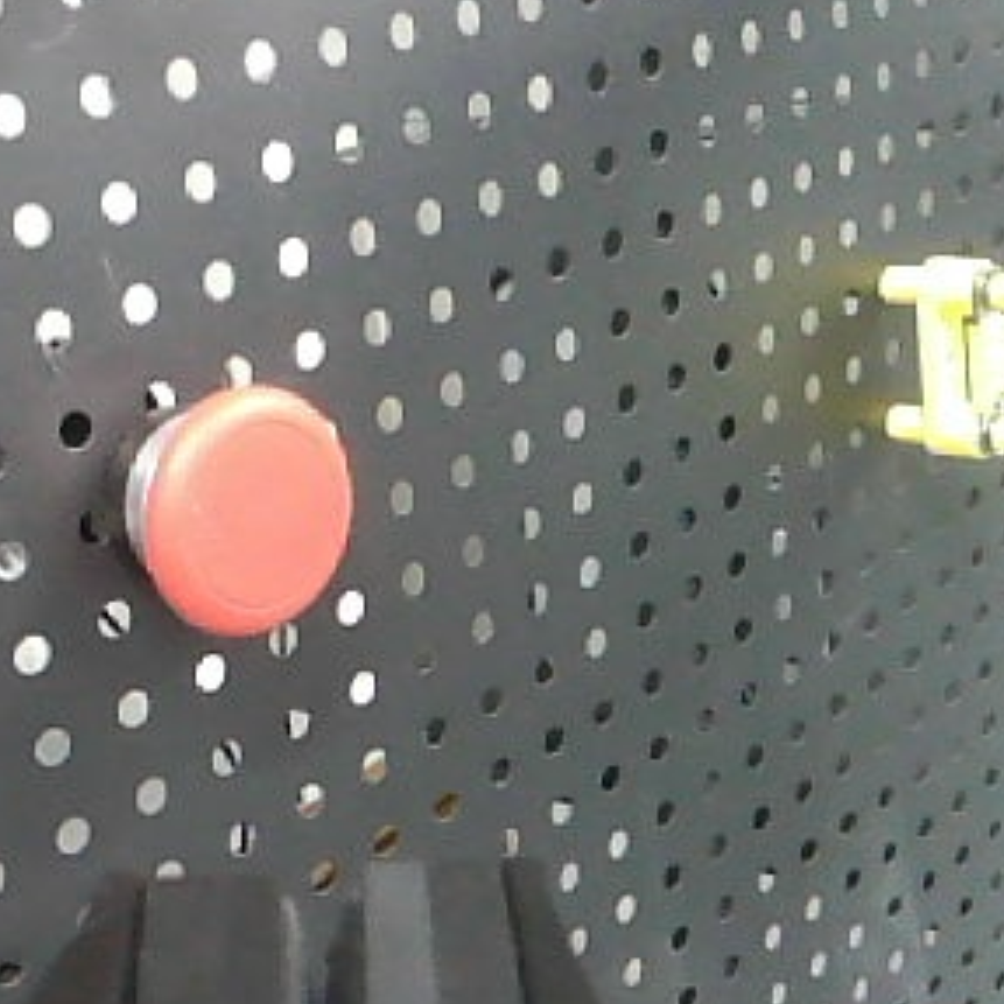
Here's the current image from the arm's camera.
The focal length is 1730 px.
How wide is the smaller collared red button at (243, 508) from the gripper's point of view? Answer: 0.036 meters
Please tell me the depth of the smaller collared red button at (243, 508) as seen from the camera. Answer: 0.255 meters
